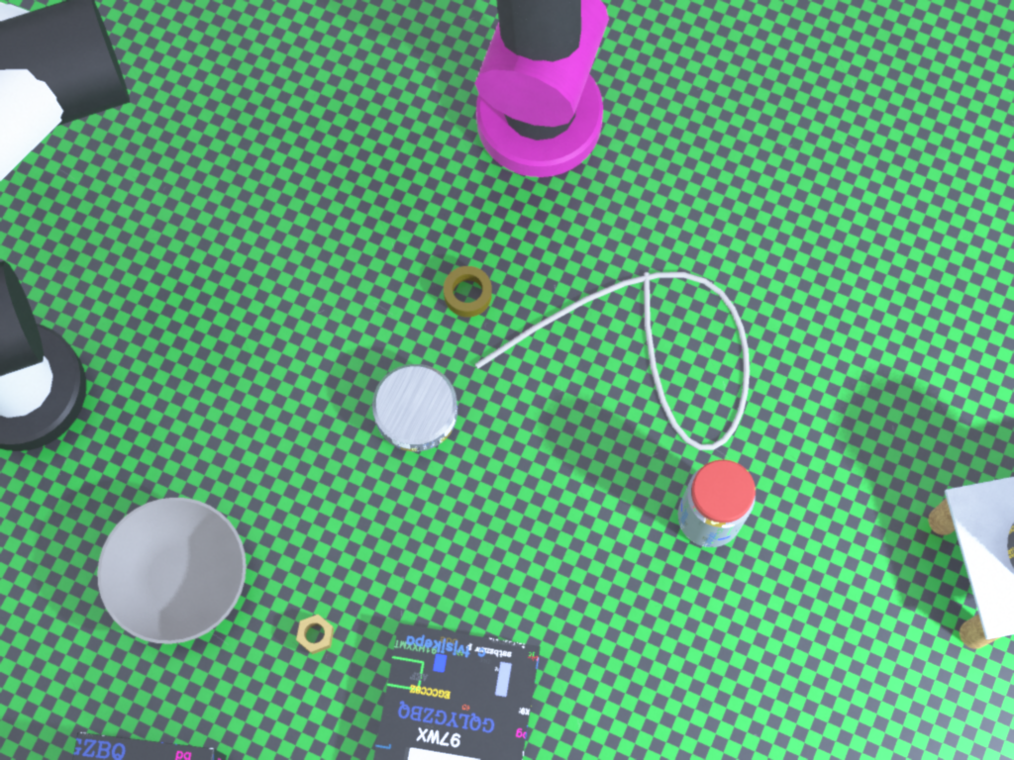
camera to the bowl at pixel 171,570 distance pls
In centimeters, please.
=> 166 cm
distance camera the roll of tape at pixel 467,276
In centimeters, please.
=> 174 cm
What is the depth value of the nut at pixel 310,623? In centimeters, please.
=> 163 cm
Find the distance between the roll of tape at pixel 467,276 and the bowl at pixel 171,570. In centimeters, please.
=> 43 cm
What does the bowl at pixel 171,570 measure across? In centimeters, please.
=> 14 cm
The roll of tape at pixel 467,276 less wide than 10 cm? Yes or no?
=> Yes
